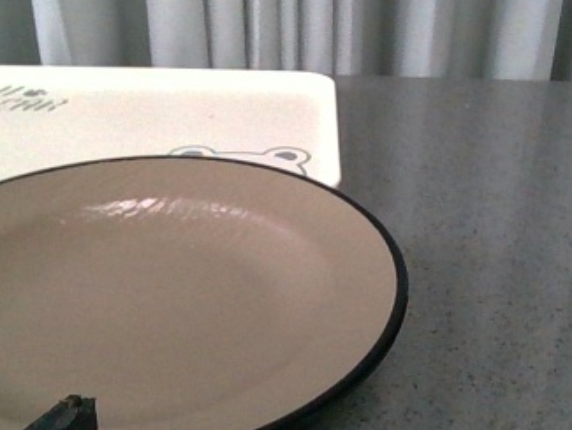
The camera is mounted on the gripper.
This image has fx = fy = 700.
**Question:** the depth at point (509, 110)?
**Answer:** Its depth is about 0.626 m.

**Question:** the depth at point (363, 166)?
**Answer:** Its depth is about 0.509 m.

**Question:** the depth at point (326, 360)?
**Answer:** Its depth is about 0.241 m.

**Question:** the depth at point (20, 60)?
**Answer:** Its depth is about 0.761 m.

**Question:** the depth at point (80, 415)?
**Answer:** Its depth is about 0.092 m.

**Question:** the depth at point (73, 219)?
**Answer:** Its depth is about 0.356 m.

